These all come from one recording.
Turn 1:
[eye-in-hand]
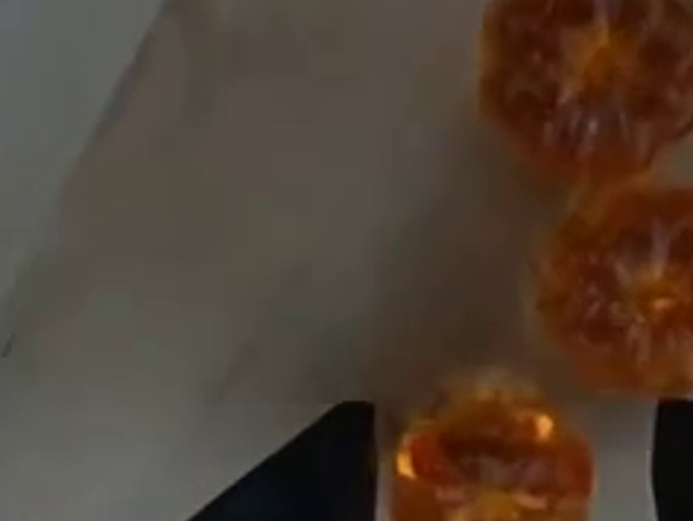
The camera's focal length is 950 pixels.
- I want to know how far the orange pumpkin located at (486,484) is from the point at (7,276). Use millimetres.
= 58
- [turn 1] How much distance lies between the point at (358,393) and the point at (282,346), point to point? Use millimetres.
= 10
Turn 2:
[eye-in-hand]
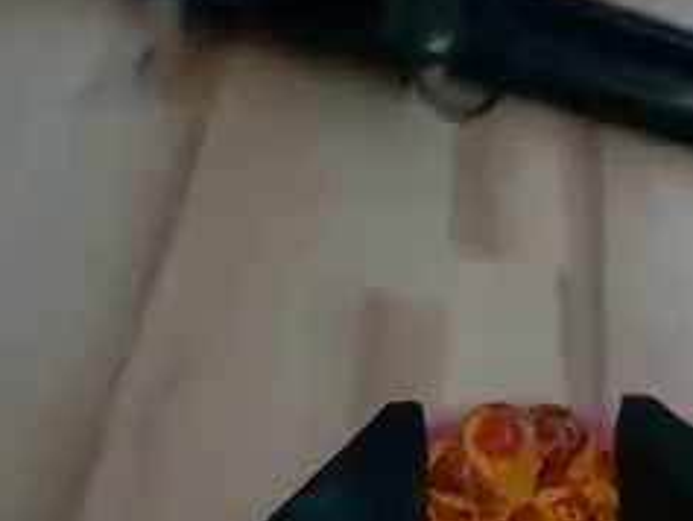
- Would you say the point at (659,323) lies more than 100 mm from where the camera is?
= Yes.
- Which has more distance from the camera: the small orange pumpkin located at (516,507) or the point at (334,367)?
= point at (334,367)
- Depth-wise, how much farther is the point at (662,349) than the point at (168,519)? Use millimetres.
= 89
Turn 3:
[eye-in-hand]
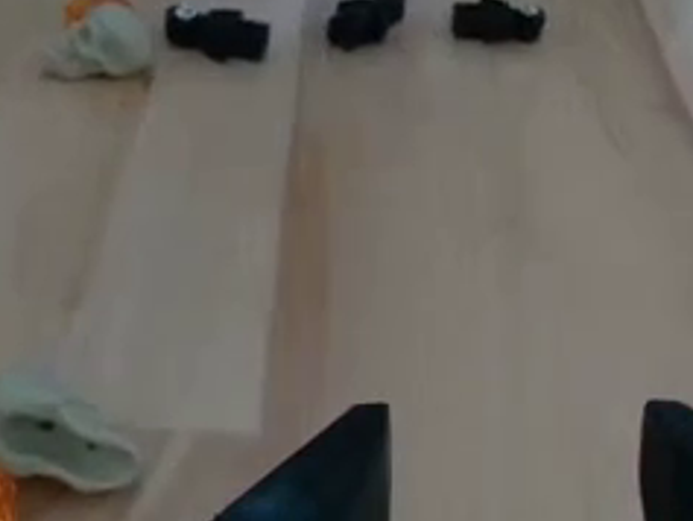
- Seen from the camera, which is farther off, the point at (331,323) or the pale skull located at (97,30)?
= pale skull located at (97,30)
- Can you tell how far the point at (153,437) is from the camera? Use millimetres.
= 213
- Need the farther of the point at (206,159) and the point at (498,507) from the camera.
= point at (206,159)
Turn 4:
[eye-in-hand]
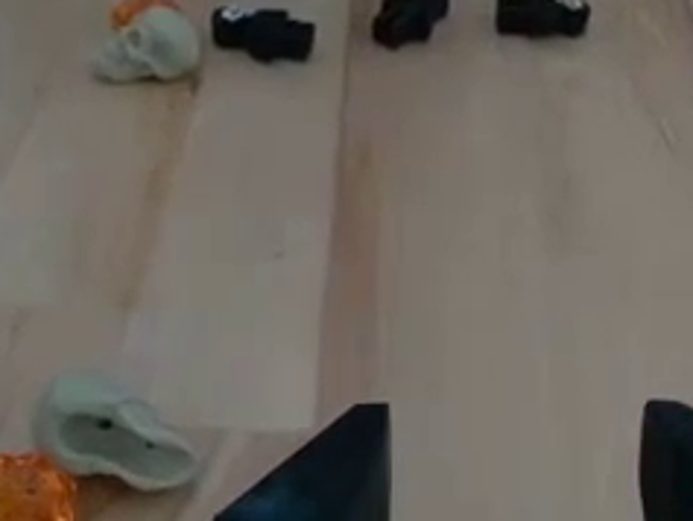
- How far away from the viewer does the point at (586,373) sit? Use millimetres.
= 232
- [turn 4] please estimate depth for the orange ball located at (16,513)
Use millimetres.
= 189
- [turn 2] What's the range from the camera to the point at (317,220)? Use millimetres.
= 341
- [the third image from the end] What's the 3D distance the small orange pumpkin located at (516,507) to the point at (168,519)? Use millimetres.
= 166
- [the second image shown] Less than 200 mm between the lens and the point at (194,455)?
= No.
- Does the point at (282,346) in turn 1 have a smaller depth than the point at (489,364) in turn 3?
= Yes.
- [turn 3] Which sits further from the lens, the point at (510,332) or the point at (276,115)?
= point at (276,115)
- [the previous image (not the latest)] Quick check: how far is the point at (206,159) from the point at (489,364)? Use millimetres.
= 108
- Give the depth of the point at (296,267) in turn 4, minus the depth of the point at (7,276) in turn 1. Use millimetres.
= 147
